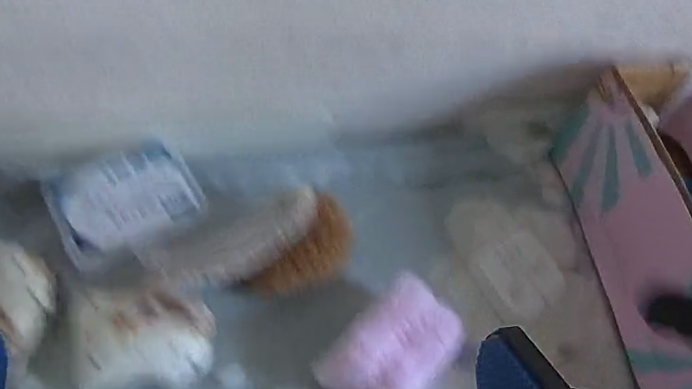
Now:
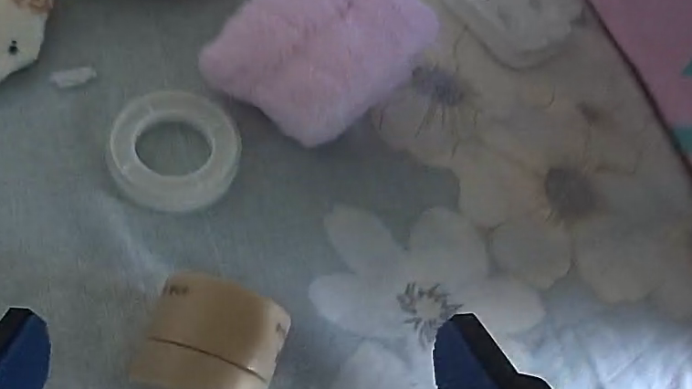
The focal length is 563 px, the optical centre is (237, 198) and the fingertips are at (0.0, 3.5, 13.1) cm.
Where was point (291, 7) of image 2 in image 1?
[371, 341]
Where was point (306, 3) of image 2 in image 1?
[380, 337]
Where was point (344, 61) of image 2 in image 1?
[404, 379]
